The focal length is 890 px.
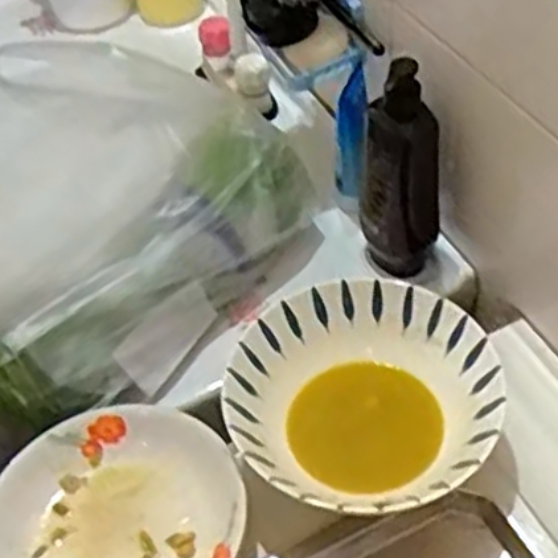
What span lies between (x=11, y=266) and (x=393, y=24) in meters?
0.386

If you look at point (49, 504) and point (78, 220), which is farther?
point (78, 220)

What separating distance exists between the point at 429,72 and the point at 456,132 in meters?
0.063

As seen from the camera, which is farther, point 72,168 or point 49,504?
point 72,168

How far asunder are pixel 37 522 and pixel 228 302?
0.262 meters

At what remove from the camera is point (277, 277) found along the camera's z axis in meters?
0.853

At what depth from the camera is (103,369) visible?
28.96 inches

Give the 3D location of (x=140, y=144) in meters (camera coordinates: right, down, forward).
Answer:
(-0.122, -0.119, 0.787)

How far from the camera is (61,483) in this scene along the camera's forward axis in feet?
2.248

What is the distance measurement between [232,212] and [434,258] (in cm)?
19.5

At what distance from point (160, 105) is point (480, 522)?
441mm

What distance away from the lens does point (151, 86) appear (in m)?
0.802

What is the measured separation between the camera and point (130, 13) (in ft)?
3.931

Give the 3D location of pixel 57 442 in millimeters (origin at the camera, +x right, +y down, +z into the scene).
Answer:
(-168, 123, 684)

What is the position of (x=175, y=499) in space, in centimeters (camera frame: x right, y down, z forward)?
(-7.6, 16.2, 66.5)

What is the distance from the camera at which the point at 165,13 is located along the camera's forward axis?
1.193 m

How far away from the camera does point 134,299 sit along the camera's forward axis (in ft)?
2.471

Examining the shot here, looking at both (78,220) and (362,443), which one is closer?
(362,443)

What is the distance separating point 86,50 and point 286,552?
456mm

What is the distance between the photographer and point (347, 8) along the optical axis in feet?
2.664

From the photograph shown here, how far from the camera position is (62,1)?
46.03 inches
